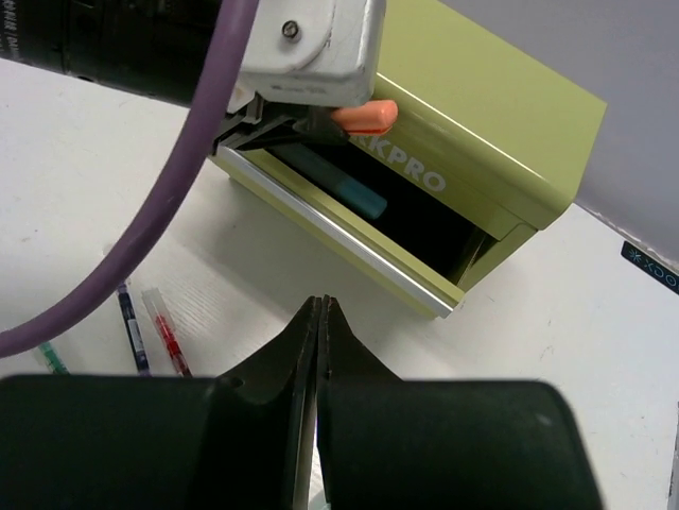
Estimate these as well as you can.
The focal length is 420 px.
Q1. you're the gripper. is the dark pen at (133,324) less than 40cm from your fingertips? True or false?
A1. True.

